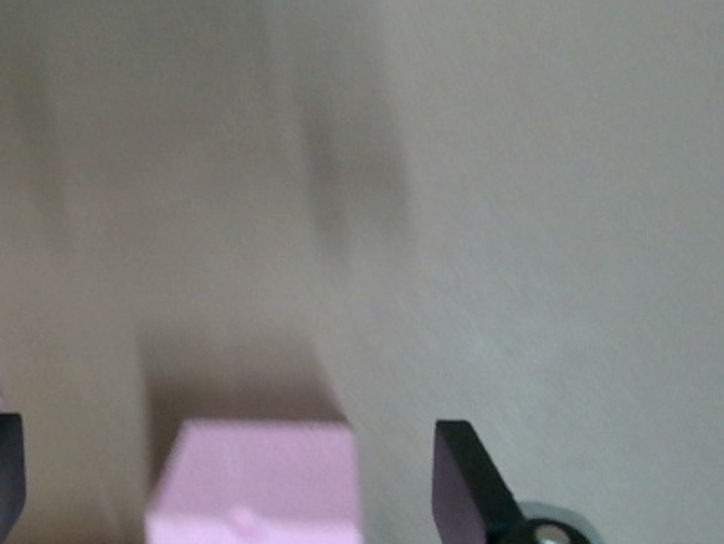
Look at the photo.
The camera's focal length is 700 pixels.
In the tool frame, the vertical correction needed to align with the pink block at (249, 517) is 3 centimeters down.
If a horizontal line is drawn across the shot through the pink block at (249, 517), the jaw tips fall above it.
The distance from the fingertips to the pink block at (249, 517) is 4 centimeters.
